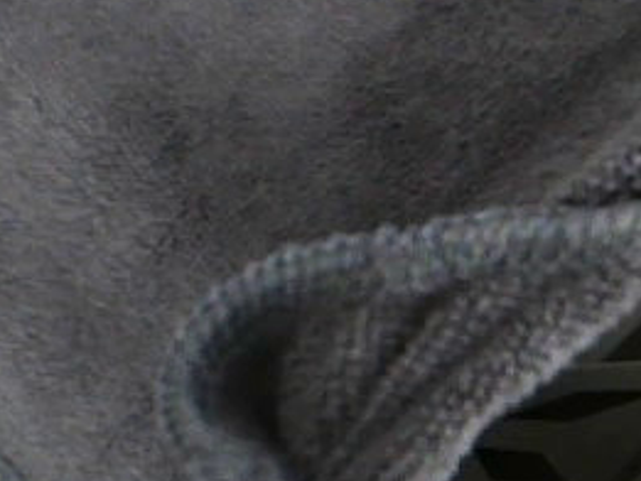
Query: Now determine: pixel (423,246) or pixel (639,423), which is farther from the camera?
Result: The more distant is pixel (639,423).
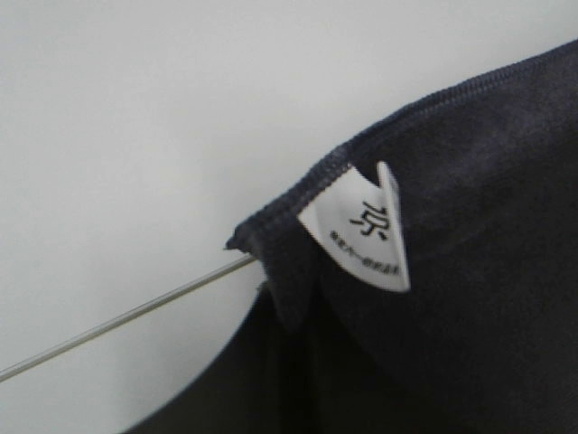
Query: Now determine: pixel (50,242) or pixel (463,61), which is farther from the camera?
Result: The more distant is pixel (463,61).
